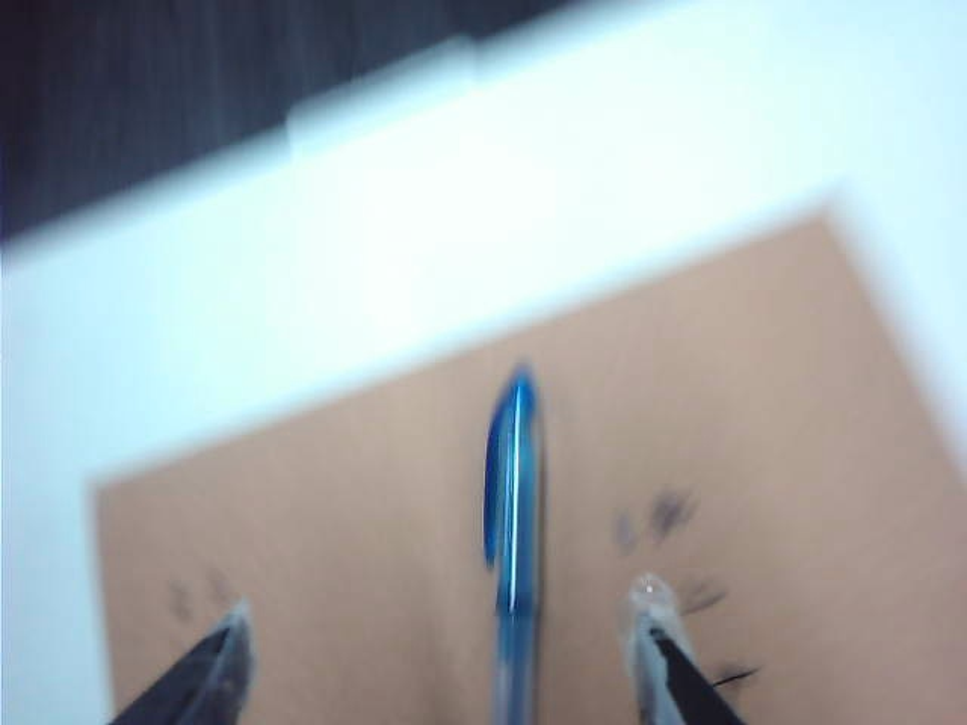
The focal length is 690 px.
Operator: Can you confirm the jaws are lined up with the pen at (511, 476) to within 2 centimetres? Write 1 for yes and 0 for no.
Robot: 0
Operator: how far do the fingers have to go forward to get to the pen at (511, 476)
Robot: 9.2 centimetres.
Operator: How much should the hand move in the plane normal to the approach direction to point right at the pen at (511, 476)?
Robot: 1.3 centimetres to the right; 5.2 centimetres down.
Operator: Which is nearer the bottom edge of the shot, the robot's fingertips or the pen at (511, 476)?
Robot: The robot's fingertips.
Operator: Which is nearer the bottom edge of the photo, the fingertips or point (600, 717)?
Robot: Point (600, 717).
